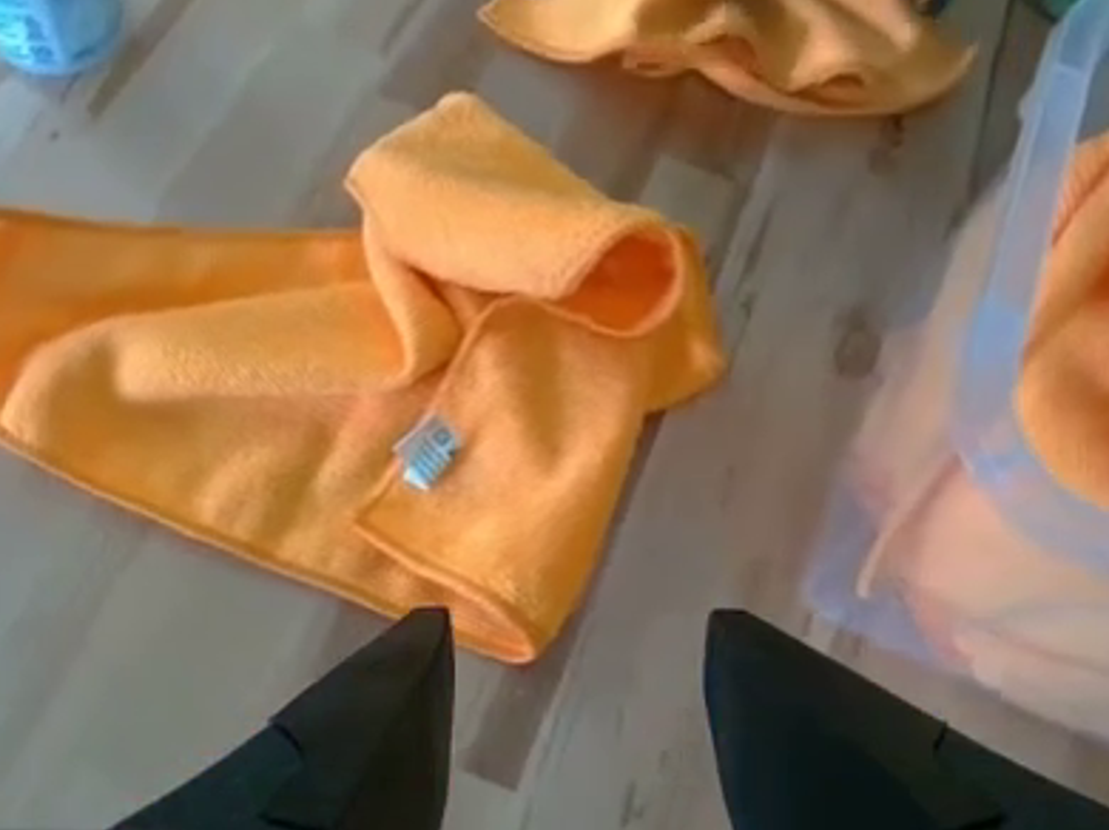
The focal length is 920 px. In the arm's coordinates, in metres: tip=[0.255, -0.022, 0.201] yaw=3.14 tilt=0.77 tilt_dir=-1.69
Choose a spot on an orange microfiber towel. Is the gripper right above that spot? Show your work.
Orange microfiber towel: pixel (206, 365)
Spot straight below the gripper: (473, 813)
Error right in the picture ~ -0.098 m
Error up in the picture ~ 0.148 m
Picture right, in the arm's axes = (cos(yaw), sin(yaw)) = (cos(3.14), sin(3.14)) = (-1.000, 0.002)
Picture up, in the arm's axes = (-sin(yaw), cos(yaw)) = (-0.002, -1.000)
Move = error right * picture right + error up * picture up = -0.098 * (-1.000, 0.002) + 0.148 * (-0.002, -1.000) = (0.098, -0.148) m
Target = tip + move = (0.255, -0.022) + (0.098, -0.148) = (0.353, -0.170) m
Length of the move = sqrt(0.098**2 + (-0.148)**2) = 0.178 m
Lined up (within 0.02 m)? 0.178 >= 0.02, so no
